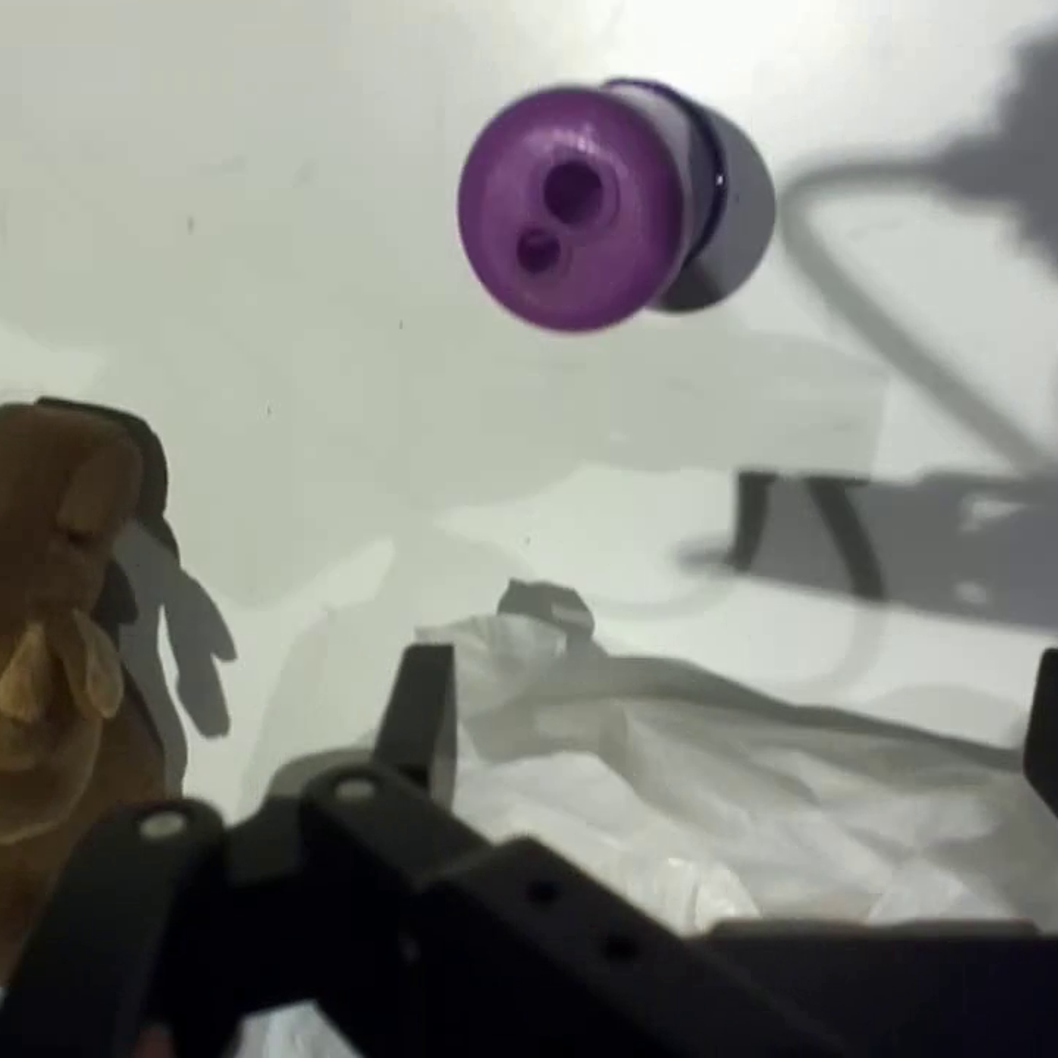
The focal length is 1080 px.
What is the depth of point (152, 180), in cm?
29.3
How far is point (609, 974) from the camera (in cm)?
8.2
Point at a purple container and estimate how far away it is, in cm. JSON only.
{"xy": [588, 210], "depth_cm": 20.2}
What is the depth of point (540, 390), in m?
0.282
